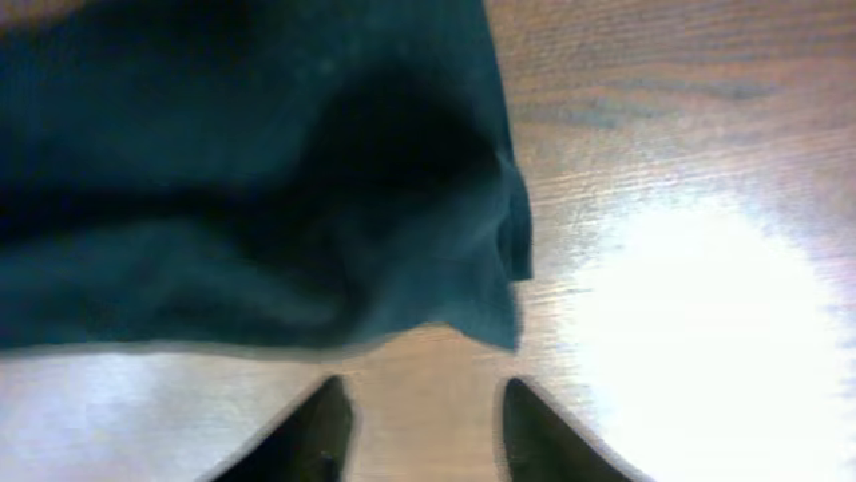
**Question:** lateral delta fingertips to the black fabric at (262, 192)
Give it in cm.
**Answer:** Close to 7.5 cm left.

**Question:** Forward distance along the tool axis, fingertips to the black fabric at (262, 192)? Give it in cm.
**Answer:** Close to 11.8 cm.

